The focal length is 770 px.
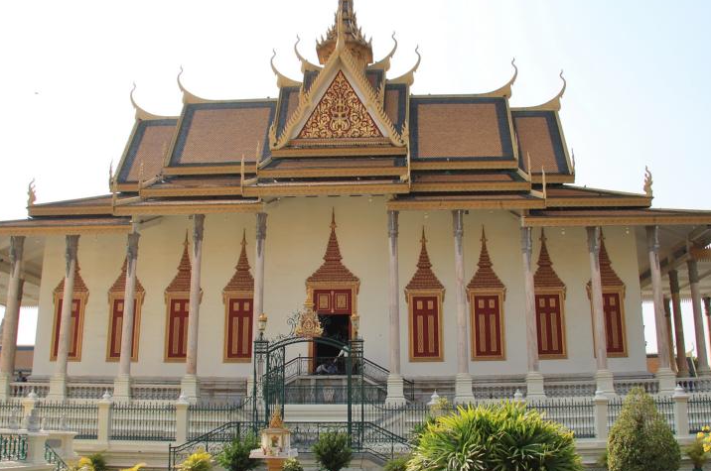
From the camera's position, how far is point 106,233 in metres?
21.2

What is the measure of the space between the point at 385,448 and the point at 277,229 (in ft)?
31.0

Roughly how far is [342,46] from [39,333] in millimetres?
12108

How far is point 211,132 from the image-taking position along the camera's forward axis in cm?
2489

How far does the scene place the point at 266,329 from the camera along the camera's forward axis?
71.5ft

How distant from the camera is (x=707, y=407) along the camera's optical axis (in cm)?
1562

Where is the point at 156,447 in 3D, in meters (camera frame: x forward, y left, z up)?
(15.20, 3.90, -4.16)

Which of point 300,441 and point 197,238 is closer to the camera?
point 300,441

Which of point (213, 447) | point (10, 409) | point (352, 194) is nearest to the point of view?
point (213, 447)

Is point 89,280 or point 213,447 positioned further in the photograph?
point 89,280

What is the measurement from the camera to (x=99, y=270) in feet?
75.3

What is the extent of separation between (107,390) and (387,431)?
29.2ft

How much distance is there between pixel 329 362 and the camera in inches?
831

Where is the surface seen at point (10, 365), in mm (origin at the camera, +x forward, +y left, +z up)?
(20476, 9058, -3416)

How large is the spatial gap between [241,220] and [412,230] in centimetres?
498

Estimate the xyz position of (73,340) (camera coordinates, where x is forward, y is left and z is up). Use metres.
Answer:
(22.33, 8.07, -3.02)

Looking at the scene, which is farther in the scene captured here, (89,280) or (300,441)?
(89,280)

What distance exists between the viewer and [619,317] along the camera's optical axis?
841 inches

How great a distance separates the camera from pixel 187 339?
21452 mm

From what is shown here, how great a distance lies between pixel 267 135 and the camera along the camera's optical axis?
2465 centimetres

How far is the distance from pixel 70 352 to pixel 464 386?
447 inches

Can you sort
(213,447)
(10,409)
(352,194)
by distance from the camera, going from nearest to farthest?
(213,447), (10,409), (352,194)

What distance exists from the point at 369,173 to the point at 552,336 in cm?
679
